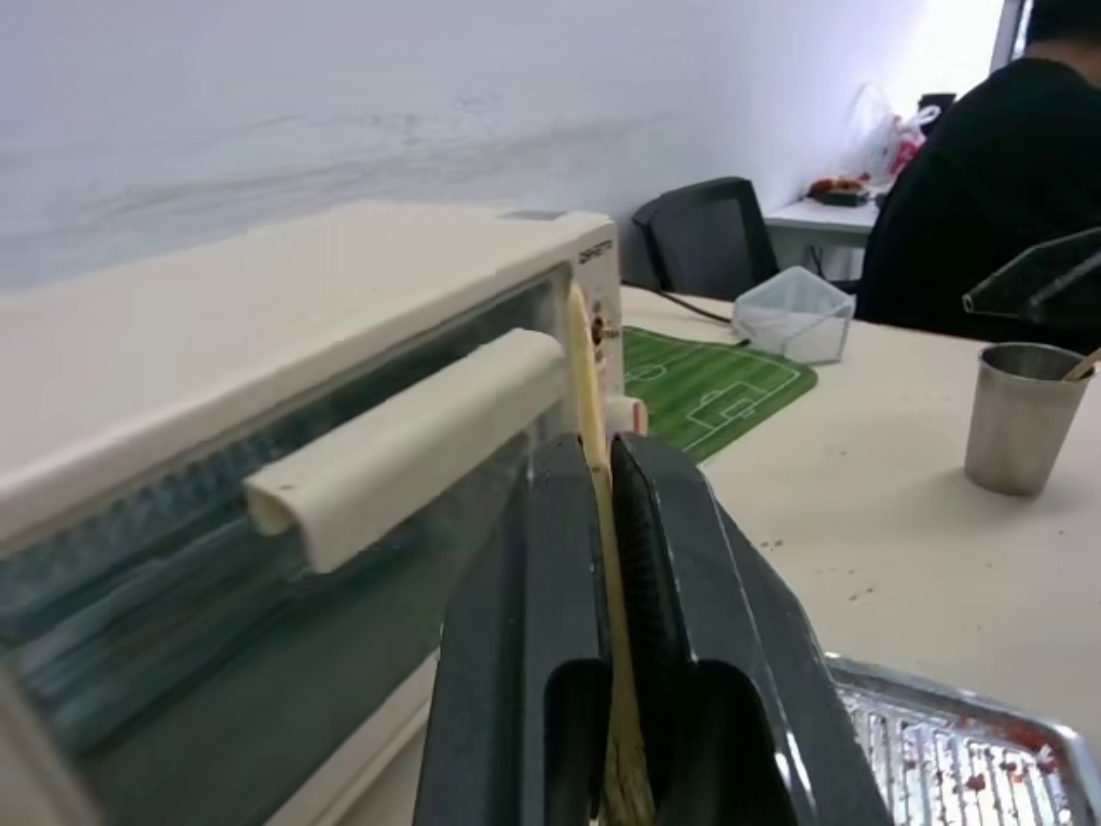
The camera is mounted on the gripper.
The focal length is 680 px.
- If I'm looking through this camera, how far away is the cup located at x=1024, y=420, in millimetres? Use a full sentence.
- The estimated depth of the cup located at x=1024, y=420 from the camera is 402 mm.
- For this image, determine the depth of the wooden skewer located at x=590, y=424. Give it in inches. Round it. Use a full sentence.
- Along the camera's viewing axis, the wooden skewer located at x=590, y=424 is 4 in out.
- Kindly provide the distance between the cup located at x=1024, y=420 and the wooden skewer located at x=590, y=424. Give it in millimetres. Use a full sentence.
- The real-world distance between the cup located at x=1024, y=420 and the wooden skewer located at x=590, y=424 is approximately 415 mm.
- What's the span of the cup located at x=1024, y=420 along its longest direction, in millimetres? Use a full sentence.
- Along its longest axis, the cup located at x=1024, y=420 measures 97 mm.
